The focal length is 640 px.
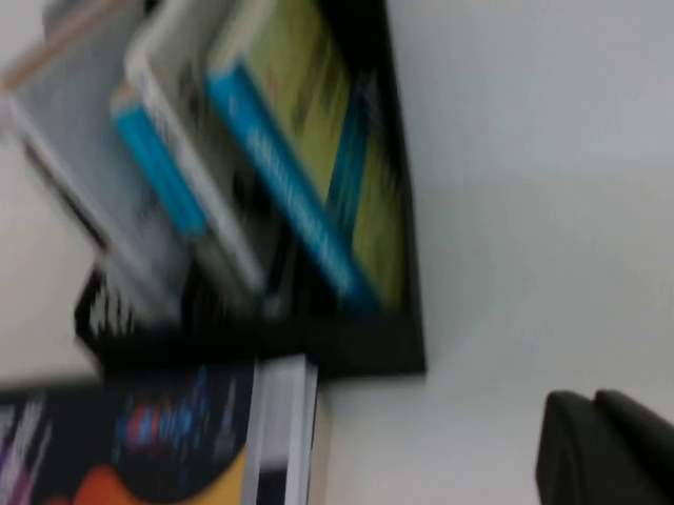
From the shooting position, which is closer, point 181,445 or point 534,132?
point 181,445

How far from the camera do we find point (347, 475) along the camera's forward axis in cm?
44.7

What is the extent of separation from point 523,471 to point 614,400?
34.5cm

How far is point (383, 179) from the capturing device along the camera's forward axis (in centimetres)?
55.1

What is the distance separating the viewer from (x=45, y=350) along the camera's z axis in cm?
59.0

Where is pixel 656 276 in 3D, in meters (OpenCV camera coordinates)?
(0.261, 0.008, 0.524)

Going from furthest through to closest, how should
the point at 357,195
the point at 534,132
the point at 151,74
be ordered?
the point at 534,132 > the point at 357,195 > the point at 151,74

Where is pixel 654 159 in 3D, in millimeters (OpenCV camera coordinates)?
(307, -103, 620)

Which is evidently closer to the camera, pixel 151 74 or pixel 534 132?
pixel 151 74

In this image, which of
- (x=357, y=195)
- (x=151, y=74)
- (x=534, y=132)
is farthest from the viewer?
(x=534, y=132)

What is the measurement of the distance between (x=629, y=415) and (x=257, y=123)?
0.958ft

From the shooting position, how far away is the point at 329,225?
0.413 m

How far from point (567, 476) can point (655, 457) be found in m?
0.015

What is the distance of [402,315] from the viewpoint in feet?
1.392

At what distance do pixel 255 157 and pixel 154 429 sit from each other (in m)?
0.207

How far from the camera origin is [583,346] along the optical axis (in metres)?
0.488

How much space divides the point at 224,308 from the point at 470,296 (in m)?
0.206

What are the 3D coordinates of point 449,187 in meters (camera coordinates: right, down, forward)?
(0.117, -0.080, 0.654)

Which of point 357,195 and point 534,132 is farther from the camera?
point 534,132

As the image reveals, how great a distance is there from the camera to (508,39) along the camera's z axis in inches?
21.65

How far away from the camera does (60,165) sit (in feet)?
1.384

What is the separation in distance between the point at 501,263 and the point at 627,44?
211 mm

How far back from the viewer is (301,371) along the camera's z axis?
1.503ft
